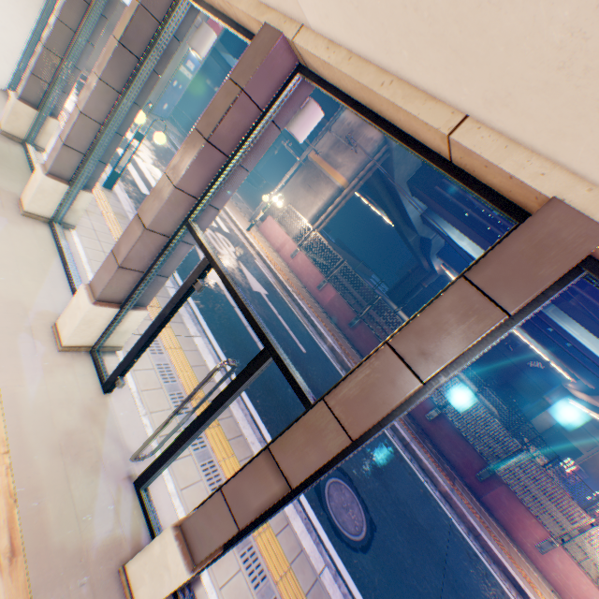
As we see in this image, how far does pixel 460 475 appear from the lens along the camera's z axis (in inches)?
410

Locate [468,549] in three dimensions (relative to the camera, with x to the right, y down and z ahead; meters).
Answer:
(4.33, 6.41, 7.67)

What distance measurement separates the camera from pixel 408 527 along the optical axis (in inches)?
258

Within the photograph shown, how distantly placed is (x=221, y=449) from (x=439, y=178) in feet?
61.4

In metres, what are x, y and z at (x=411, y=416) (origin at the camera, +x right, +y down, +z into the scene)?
(4.27, 4.49, 11.44)

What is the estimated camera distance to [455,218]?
55.3 feet

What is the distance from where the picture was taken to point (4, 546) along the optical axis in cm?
230

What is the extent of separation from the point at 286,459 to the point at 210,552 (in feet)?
3.36

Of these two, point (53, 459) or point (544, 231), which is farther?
point (53, 459)

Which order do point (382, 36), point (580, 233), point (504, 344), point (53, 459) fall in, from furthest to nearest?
point (504, 344), point (53, 459), point (382, 36), point (580, 233)

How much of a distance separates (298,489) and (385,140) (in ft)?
55.2

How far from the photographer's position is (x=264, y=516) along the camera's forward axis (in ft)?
7.97

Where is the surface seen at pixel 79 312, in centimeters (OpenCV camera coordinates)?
(-267, 15, 362)

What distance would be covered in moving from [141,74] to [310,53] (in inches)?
135

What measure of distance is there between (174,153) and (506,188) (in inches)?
760

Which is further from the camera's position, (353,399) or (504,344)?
(504,344)

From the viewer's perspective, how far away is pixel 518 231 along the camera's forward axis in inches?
61.9

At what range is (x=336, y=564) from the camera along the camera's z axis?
4539 millimetres

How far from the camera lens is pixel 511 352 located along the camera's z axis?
45.5 m

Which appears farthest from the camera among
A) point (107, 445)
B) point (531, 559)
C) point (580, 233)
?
point (531, 559)

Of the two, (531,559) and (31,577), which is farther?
(531,559)

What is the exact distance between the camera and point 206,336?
6.46 metres

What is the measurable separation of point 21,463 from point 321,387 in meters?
6.74
